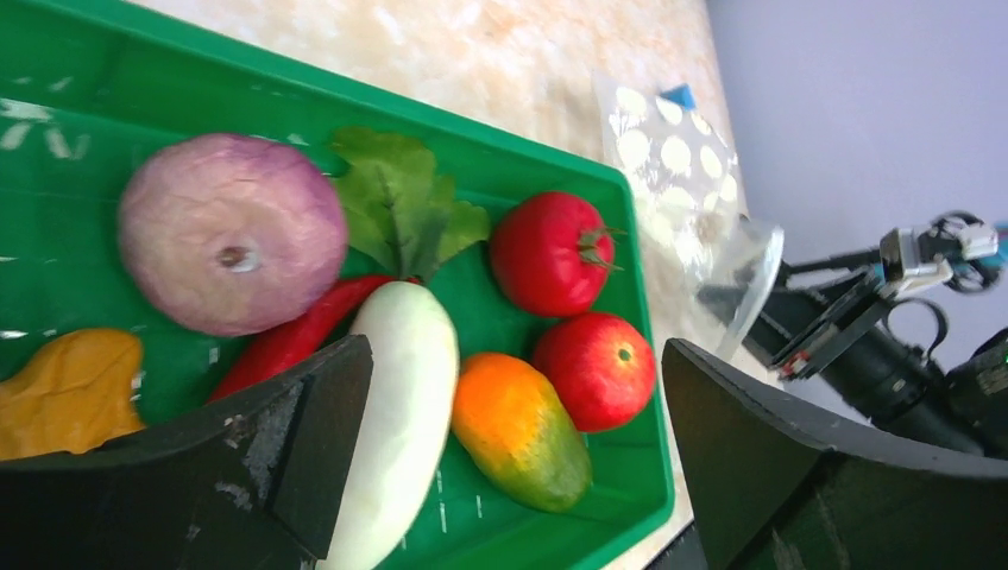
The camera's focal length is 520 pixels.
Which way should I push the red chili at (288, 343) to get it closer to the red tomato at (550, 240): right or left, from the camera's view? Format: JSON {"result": "right"}
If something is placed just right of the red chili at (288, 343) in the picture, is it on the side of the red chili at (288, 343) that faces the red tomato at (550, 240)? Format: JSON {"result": "yes"}
